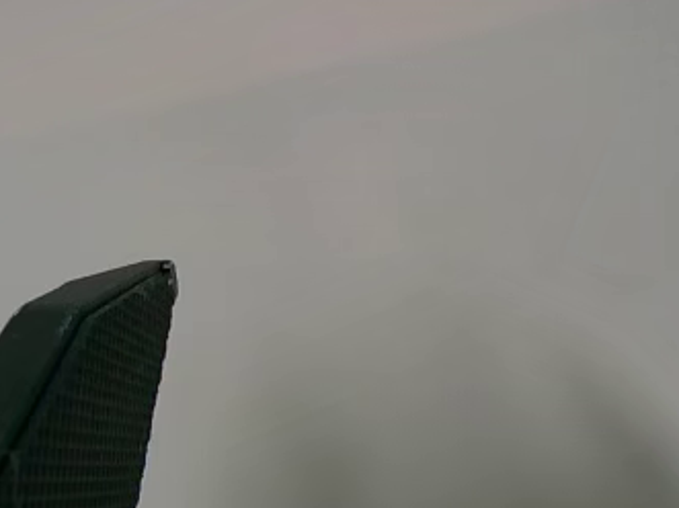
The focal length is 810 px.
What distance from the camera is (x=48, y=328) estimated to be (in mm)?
75

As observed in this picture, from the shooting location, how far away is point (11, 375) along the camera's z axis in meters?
0.069

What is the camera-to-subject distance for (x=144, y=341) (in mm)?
93

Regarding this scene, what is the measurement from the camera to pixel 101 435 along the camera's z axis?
0.078 metres

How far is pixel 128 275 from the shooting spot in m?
0.093

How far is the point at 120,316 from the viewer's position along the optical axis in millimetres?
83

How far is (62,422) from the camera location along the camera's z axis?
0.070 m
